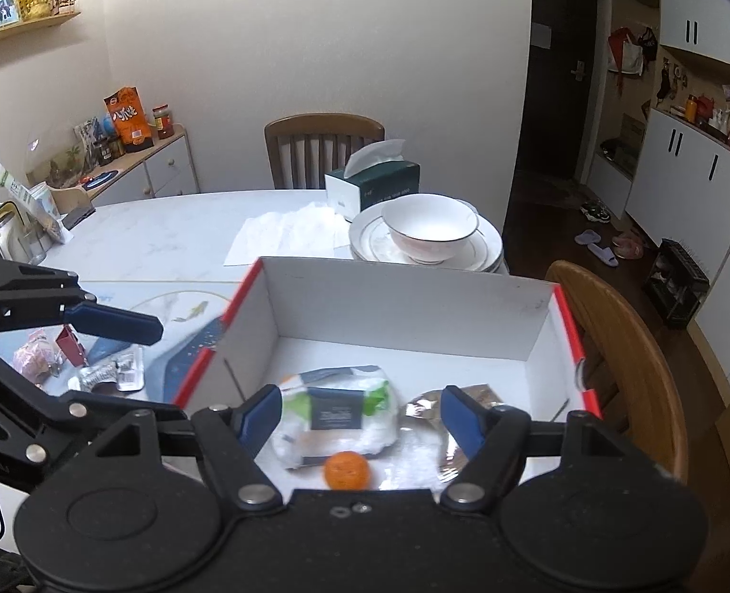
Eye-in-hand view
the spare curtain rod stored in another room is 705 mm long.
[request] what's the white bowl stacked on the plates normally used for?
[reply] serving or eating food
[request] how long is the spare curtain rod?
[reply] 705 mm
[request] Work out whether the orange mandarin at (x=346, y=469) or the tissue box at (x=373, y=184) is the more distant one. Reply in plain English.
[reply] Between the orange mandarin at (x=346, y=469) and the tissue box at (x=373, y=184), the object deeper in the scene is the tissue box.
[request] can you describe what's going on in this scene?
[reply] a black gripper with blue pads is in front of an open white box with red edges, which holds some packets and a round orange item. behind it is a dining table with dishes and tissues, and there are cabinets and a dark door off to the right.
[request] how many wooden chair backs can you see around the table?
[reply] there are two wooden chair backs.
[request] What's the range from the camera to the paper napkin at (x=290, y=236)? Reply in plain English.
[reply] The range from the camera to the paper napkin at (x=290, y=236) is 543 millimetres.
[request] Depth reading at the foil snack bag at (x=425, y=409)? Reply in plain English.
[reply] In this image, the depth of the foil snack bag at (x=425, y=409) is roughly 279 millimetres.
